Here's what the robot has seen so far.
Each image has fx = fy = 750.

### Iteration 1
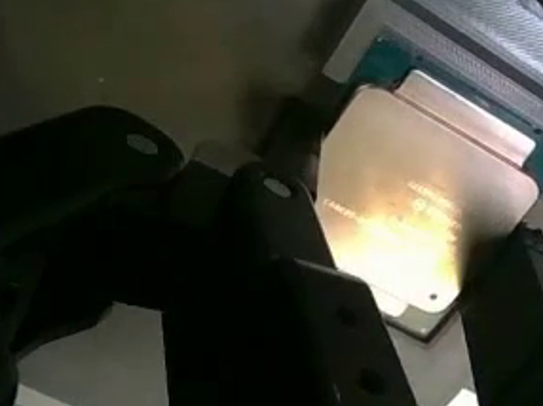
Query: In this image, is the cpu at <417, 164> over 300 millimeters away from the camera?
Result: nope

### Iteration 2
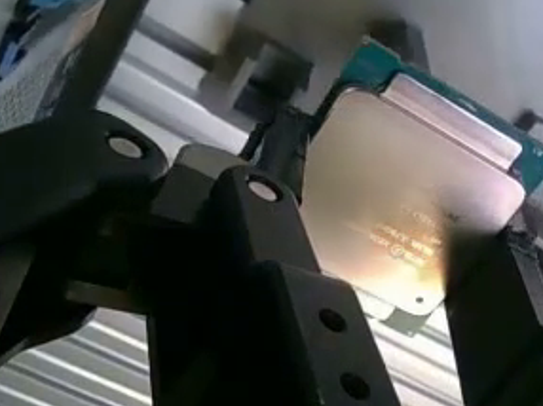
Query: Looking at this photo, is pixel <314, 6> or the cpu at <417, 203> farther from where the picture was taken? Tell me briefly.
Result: Pixel <314, 6> is further.
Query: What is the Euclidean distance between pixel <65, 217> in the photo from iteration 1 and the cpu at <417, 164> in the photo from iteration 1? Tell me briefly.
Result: I get 71 millimeters.
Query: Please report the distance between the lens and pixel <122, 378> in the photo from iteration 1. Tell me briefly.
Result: Estimated at 193 millimeters.
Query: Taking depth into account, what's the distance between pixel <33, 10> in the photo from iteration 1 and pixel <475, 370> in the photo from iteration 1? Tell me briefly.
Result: Somewhere around 108 millimeters.
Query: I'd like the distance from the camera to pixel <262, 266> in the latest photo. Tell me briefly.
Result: It's 91 millimeters away.
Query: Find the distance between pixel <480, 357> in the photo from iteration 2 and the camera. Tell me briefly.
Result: Roughly 129 millimeters.
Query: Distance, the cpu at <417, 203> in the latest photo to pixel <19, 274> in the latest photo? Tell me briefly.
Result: Around 72 millimeters.
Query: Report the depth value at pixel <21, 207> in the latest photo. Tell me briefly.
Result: Around 90 millimeters.
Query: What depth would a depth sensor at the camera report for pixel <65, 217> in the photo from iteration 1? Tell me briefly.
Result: I'd estimate 96 millimeters.
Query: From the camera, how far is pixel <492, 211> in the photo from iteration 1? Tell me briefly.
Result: Around 146 millimeters.
